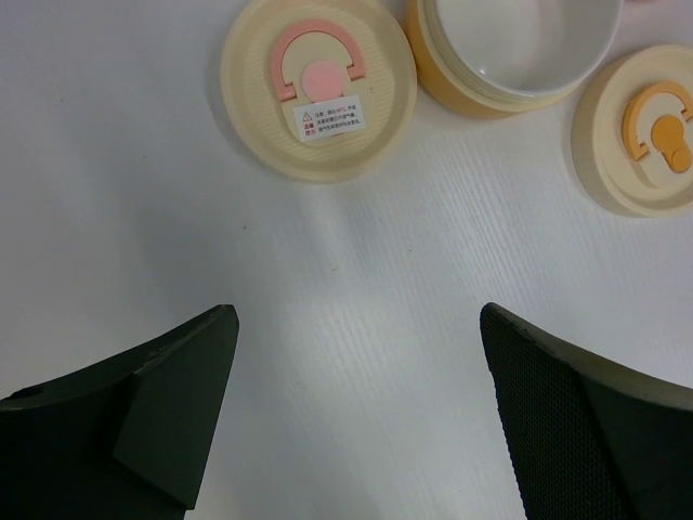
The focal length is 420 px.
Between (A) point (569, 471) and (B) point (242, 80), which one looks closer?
(A) point (569, 471)

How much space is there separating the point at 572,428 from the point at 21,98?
11.83 inches

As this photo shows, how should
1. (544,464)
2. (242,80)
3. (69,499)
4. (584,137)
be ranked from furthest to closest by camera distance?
(584,137), (242,80), (544,464), (69,499)

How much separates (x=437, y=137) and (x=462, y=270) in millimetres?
91

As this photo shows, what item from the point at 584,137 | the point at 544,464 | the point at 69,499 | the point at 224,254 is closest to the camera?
the point at 69,499

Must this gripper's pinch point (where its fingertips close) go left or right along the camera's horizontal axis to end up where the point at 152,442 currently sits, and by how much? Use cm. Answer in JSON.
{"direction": "left", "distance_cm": 4.4}

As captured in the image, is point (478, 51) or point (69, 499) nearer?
point (69, 499)

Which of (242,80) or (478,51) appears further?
(478,51)

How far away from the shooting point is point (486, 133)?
0.282m

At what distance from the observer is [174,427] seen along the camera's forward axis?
10.2cm

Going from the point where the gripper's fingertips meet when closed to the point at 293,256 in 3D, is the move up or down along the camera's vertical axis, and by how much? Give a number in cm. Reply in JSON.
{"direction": "up", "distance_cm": 2.2}

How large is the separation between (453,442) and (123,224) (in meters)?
0.266

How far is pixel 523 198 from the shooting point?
0.959 feet

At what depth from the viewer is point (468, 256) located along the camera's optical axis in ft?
0.953

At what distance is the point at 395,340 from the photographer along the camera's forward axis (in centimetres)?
28.9

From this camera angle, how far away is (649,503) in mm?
65

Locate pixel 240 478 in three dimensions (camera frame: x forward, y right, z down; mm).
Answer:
(283, -75, 147)

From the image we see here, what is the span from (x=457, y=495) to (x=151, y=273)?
0.268 meters

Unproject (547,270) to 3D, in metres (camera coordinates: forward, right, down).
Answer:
(0.302, 0.140, 0.007)

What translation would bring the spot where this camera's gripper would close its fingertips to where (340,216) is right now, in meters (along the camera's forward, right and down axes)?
(0.123, -0.008, -0.048)

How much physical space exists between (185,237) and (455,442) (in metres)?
0.235

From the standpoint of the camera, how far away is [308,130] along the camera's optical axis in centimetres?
24.7

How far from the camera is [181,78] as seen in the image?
246 millimetres

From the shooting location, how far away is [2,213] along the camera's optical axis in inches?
9.41

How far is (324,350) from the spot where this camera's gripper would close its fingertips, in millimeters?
140

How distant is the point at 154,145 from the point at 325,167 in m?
0.102

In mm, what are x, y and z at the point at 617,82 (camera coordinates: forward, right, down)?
(278, 177, -118)
